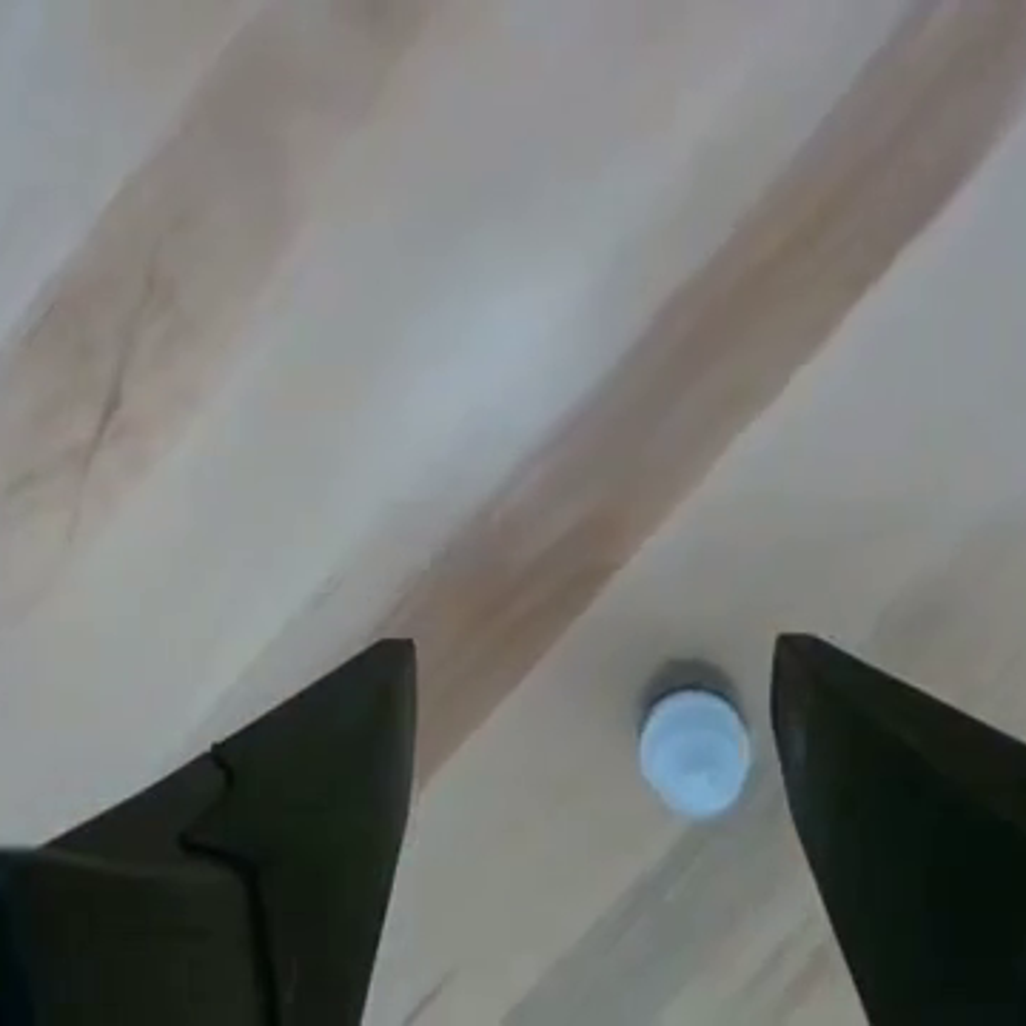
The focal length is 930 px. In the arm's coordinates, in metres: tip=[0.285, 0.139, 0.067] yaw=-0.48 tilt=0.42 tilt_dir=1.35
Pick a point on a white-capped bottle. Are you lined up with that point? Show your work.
White-capped bottle: pixel (696, 748)
Spot straight below the gripper: (613, 638)
Error right in the image ≈ 0.015 m
Error up in the image ≈ -0.018 m
Image right, in the arm's axes = (cos(yaw), sin(yaw)) = (cos(-0.48), sin(-0.48)) = (0.887, -0.462)
Image up, in the arm's axes = (-sin(yaw), cos(yaw)) = (0.462, 0.887)
Move = error right · image right + error up · image up = 0.015 · (0.887, -0.462) + (-0.018) · (0.462, 0.887) = (0.005, -0.023) m
New position = tip + move = (0.285, 0.139) + (0.005, -0.023) = (0.290, 0.116) m
Distance to move = √(0.005² + (-0.023)²) = 0.024 m
Lined up (within 0.02 m)? 0.024 ≥ 0.02, so no
